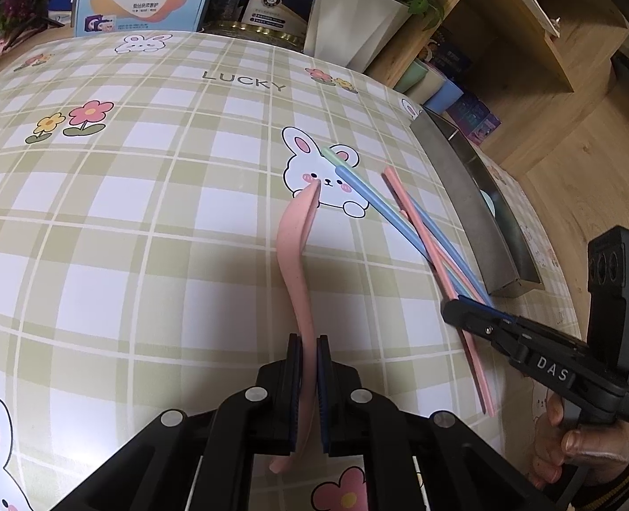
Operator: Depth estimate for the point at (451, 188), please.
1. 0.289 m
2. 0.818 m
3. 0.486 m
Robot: 1
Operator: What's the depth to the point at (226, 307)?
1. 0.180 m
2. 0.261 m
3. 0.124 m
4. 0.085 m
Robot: 3
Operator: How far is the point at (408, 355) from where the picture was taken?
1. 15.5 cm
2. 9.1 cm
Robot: 1
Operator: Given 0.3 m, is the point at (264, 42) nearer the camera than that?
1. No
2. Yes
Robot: 1
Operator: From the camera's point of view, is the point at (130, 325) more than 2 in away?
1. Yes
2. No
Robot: 1
